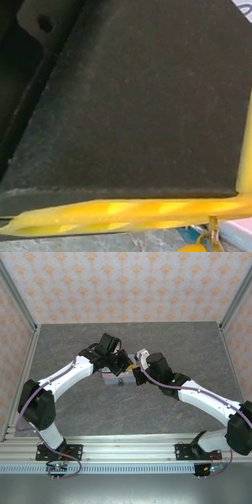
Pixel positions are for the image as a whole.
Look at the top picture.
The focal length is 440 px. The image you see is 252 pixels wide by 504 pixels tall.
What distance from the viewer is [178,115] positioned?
73 mm

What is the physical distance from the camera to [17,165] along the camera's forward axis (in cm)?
6.5

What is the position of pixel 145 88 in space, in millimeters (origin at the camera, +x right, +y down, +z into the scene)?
(3, -6, 71)

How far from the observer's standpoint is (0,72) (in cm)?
7.1

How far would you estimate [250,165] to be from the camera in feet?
0.25

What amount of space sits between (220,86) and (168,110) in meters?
0.01

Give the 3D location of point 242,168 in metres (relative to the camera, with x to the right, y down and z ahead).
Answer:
(0.020, 0.008, 0.076)

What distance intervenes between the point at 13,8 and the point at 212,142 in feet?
0.13

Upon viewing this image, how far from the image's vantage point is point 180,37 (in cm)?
7.7

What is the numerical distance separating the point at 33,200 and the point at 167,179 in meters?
0.02

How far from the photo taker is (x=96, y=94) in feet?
0.22

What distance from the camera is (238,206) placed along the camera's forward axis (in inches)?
3.11

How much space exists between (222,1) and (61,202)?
49mm

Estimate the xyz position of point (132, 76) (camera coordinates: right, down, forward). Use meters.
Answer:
(0.001, -0.008, 0.071)

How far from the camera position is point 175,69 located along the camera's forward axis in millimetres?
75

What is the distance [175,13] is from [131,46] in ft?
0.04

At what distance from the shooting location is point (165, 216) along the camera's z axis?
8.1 centimetres
